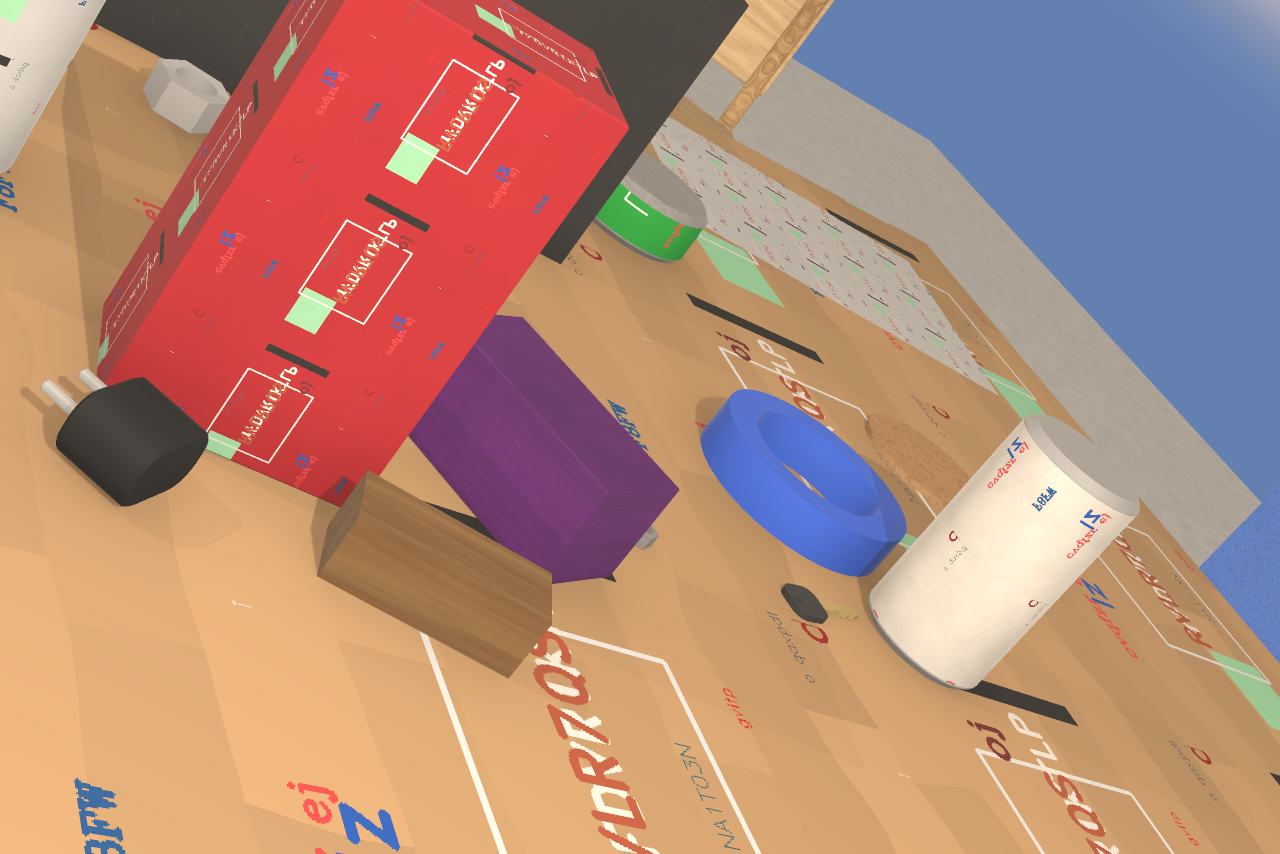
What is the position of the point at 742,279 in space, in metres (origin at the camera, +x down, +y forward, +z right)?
(-0.095, 1.145, 0.066)

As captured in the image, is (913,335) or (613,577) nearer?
(613,577)

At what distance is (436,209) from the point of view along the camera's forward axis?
0.561 m

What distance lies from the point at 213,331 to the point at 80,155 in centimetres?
18.1

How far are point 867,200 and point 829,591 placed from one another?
473.5 cm

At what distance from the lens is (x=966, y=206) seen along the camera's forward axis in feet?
21.194

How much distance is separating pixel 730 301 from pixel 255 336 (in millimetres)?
550

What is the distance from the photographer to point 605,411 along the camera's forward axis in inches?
27.51

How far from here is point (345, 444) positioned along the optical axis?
603 mm

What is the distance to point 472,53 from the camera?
535mm

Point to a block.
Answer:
(437,575)

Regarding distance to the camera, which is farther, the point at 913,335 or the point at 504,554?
the point at 913,335

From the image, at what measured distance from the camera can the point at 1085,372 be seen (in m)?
5.442

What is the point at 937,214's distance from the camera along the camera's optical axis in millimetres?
5988

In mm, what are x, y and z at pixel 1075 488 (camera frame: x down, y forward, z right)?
(27, 772, 190)

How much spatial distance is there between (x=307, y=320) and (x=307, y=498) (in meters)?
0.069

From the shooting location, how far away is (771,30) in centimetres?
275.3

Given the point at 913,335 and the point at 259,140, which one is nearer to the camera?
the point at 259,140
